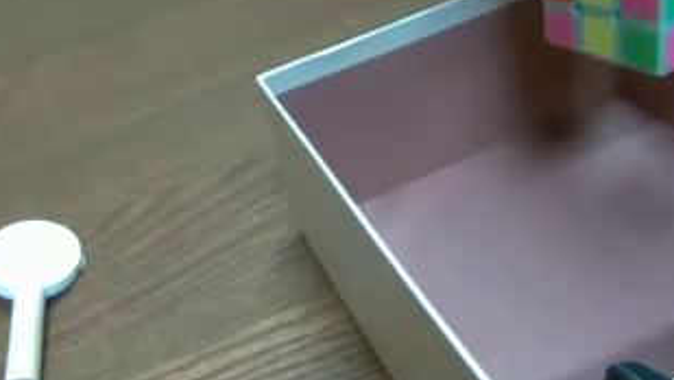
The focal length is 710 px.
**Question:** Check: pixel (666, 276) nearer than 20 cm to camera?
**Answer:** No

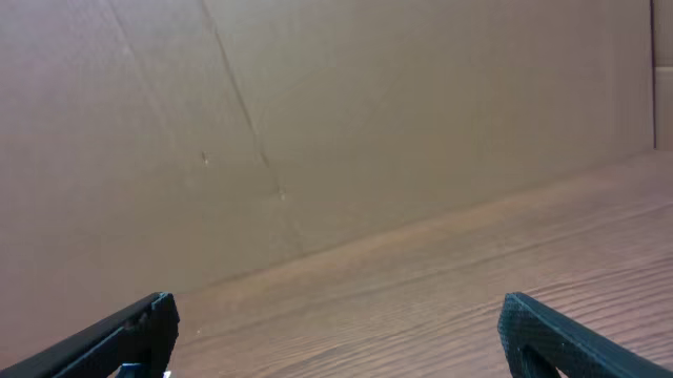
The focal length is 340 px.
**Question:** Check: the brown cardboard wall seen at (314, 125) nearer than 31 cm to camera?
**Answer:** No

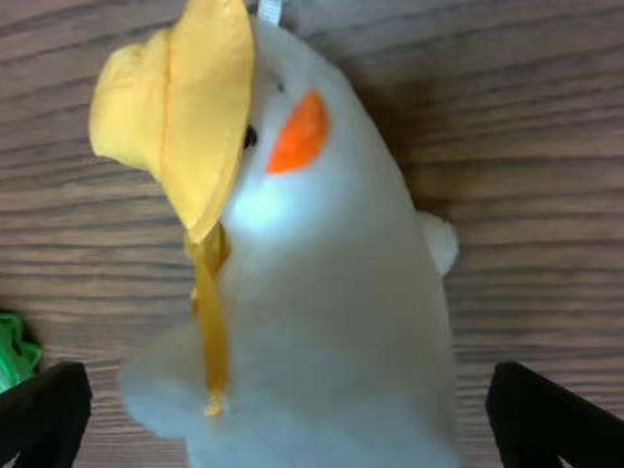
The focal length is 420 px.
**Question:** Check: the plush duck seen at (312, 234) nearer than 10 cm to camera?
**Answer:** Yes

